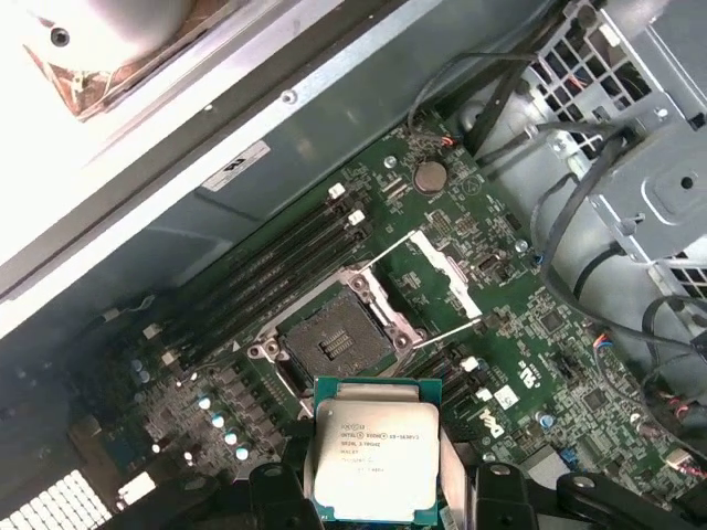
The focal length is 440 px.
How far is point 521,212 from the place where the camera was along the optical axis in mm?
298

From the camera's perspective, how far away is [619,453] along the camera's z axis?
285mm

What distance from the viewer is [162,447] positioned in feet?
0.95

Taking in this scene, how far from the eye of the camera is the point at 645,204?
201mm

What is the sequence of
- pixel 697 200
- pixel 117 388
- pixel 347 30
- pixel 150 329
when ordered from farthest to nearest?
pixel 117 388, pixel 150 329, pixel 697 200, pixel 347 30

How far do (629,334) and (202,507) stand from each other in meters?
0.27

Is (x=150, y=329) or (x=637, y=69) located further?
(x=150, y=329)

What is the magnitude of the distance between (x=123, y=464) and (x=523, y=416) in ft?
0.87

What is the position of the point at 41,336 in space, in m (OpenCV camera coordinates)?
(-0.150, 0.032, 0.208)

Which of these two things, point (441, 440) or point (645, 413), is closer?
point (441, 440)

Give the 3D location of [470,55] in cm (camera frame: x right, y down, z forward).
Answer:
(6.7, -12.2, 24.7)

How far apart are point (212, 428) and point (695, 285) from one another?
0.33 metres

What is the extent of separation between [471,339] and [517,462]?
0.09 metres

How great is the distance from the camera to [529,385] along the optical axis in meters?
0.29

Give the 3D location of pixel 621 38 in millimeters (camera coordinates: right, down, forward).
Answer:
(127, -110, 205)

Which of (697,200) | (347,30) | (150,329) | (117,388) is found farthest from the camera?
(117,388)

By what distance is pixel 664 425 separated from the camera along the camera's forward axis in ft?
0.92

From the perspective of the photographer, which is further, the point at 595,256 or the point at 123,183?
the point at 595,256

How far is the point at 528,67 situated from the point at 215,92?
21.4cm

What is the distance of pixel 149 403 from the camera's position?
11.61 inches

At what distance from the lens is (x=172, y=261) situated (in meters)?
0.24

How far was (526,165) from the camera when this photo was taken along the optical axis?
0.30m

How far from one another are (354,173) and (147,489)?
0.775 feet
